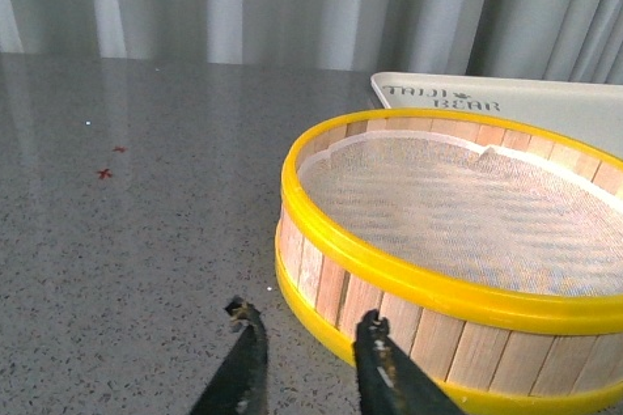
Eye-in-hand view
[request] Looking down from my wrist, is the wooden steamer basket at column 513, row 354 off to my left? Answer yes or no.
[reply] No.
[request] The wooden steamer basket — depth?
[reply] 21.3 cm, roughly.
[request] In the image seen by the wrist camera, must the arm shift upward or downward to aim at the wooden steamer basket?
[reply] Down, in the camera frame.
